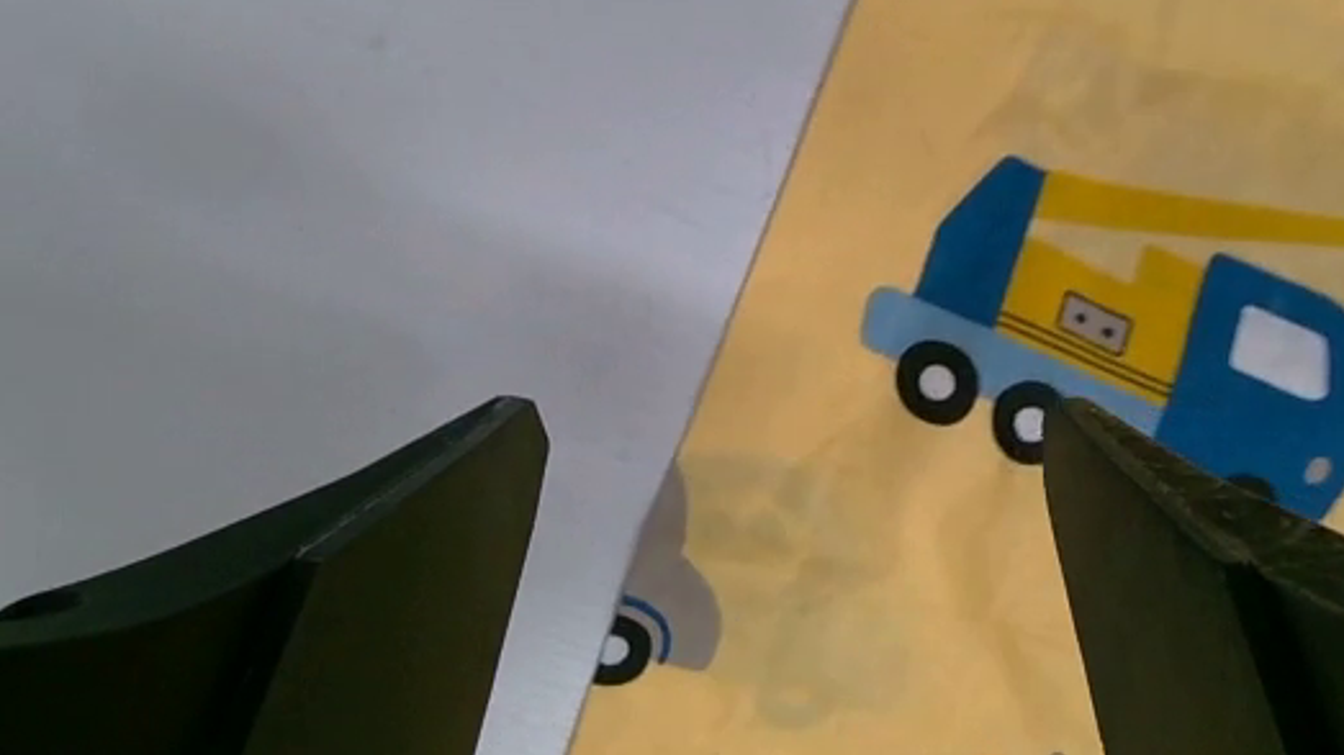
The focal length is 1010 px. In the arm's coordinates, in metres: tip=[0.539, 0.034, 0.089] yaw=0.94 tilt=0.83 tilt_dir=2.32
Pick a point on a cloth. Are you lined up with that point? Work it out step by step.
Cloth: pixel (1180, 145)
Spot straight below the gripper: (728, 350)
Gap right in the picture ~ 0.111 m
Gap up in the picture ~ 0.046 m
Picture right, in the arm's axes = (cos(yaw), sin(yaw)) = (cos(0.94), sin(0.94)) = (0.590, 0.808)
Picture up, in the arm's axes = (-sin(yaw), cos(yaw)) = (-0.808, 0.590)
Move = gap right * picture right + gap up * picture up = 0.111 * (0.590, 0.808) + 0.046 * (-0.808, 0.590) = (0.028, 0.117) m
New position = tip + move = (0.539, 0.034) + (0.028, 0.117) = (0.567, 0.151) m
Distance to move = sqrt(0.028**2 + 0.117**2) = 0.120 m
Lined up (within 0.02 m)? 0.120 >= 0.02, so no
